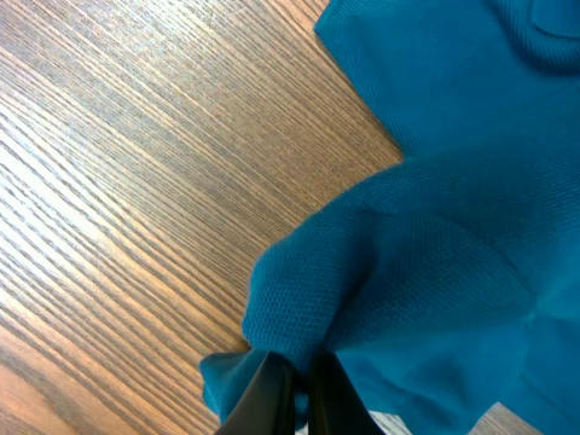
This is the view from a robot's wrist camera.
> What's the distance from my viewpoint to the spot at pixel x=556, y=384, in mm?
219 mm
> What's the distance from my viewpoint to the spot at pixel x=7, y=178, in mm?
202 mm
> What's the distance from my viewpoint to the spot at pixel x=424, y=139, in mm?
191 mm
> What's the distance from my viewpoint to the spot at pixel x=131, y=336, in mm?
225 mm
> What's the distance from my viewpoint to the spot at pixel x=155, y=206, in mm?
206 mm
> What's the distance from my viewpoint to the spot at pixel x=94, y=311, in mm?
221 mm
